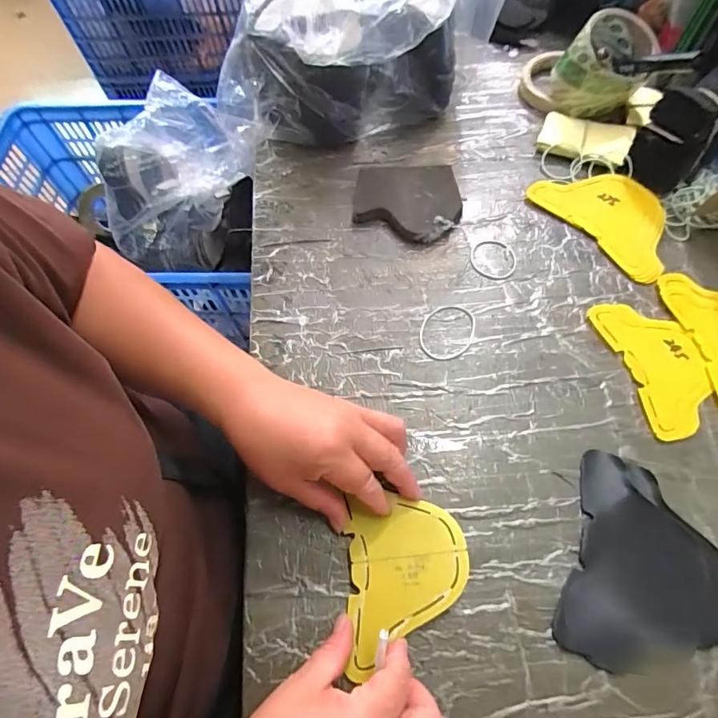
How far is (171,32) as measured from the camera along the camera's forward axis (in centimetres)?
121.4

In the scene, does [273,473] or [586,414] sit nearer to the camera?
[273,473]

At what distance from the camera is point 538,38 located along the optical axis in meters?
0.593

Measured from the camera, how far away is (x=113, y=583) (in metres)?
0.234

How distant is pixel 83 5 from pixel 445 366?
1400 mm

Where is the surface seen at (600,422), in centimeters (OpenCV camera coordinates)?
(19.9, 5.3, 37.5)

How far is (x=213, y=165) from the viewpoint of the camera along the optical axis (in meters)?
0.758

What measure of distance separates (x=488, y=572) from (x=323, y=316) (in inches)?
9.99

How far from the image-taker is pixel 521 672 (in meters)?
0.303

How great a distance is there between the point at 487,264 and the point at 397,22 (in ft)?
0.705

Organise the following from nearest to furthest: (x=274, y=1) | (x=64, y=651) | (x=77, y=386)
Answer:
(x=64, y=651) → (x=77, y=386) → (x=274, y=1)

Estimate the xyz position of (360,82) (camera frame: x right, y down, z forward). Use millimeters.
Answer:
(1, -275, 451)

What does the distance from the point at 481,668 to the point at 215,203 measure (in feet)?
2.633

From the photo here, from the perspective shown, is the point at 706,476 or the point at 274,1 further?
the point at 274,1

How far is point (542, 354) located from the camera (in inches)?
16.00

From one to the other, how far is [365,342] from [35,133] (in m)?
0.898

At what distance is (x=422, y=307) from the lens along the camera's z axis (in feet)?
1.419

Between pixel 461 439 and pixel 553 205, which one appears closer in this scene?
pixel 461 439

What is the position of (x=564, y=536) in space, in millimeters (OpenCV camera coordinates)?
(153, 132, 339)

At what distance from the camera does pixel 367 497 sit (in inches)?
12.43

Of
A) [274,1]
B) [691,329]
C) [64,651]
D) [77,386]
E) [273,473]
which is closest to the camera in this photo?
[64,651]

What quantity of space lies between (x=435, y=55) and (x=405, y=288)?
250 mm

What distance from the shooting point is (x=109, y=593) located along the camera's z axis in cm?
23.1
